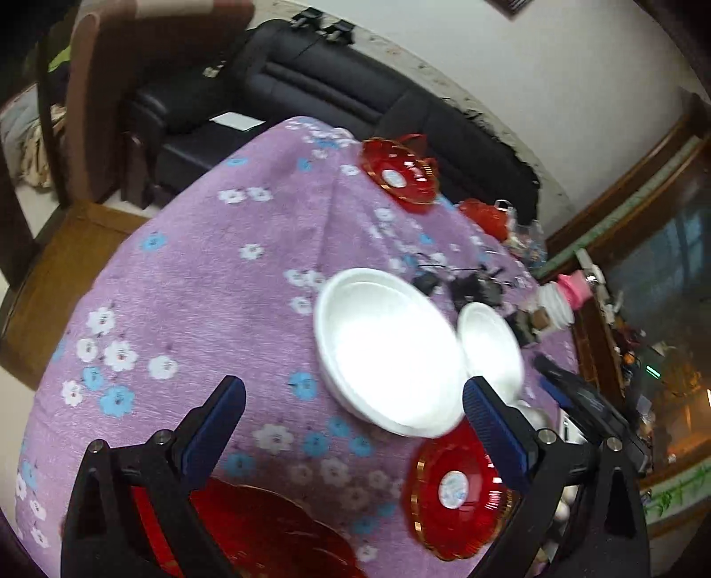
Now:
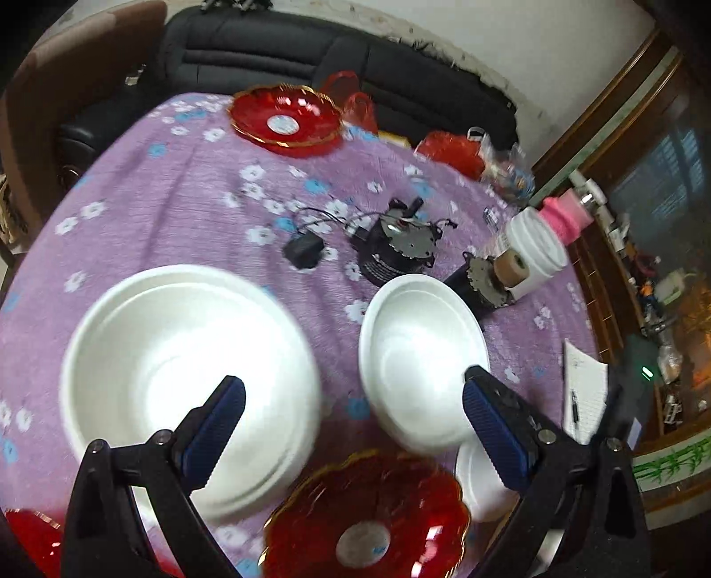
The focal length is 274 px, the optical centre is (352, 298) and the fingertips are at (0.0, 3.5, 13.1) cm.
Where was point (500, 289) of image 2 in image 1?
[531, 331]
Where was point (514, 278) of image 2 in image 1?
[543, 324]
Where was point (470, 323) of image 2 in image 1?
[513, 346]
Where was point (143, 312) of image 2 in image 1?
[353, 297]
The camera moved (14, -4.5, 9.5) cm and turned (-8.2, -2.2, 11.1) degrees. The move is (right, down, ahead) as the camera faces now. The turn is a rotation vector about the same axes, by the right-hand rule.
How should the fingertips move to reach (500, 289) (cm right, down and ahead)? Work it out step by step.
Match in image 1: (531, 331)
Lens distortion: too large to triangulate
Estimated depth ≈ 24.7 cm
Right of the camera ≈ 14.8 cm
Down from the camera ≈ -1.0 cm
From the fingertips = (right, down, depth) - fingertips = (14.8, -1.0, 24.7) - (0.0, 3.5, 13.1) = (14.8, -4.5, 11.6) cm
Would closing now pinch that exact spot? no
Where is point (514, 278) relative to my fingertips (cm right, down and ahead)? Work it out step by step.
Match in image 1: (543, 324)
Lens distortion: too large to triangulate
Estimated depth ≈ 21.9 cm
Right of the camera ≈ 14.8 cm
Down from the camera ≈ -1.9 cm
From the fingertips = (right, down, depth) - fingertips = (14.8, -1.9, 21.9) - (0.0, 3.5, 13.1) = (14.8, -5.4, 8.8) cm
Would closing now pinch that exact spot? no
